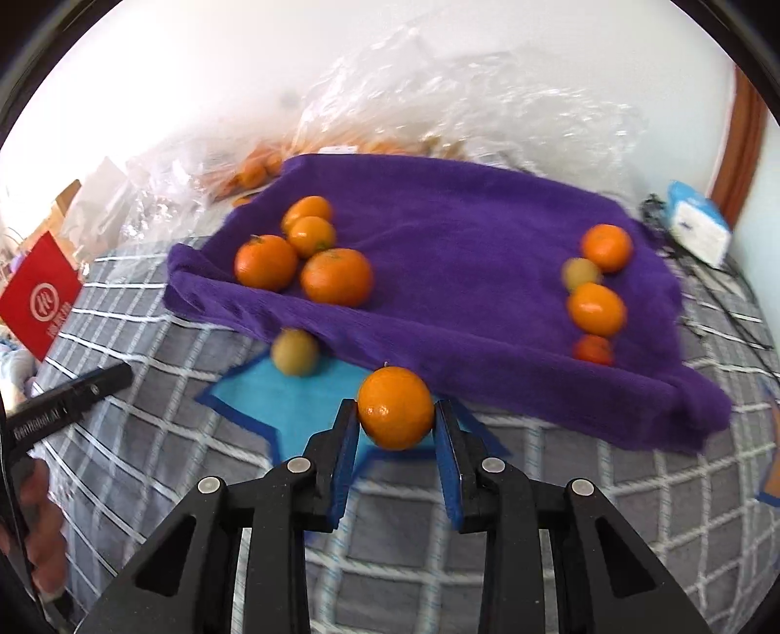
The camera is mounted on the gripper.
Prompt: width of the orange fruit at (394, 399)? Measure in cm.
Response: approx. 2.8 centimetres

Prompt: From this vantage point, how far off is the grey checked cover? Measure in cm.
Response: approx. 9.7 centimetres

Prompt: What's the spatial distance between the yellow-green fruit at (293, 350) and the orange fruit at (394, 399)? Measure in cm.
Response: approx. 6.6 centimetres

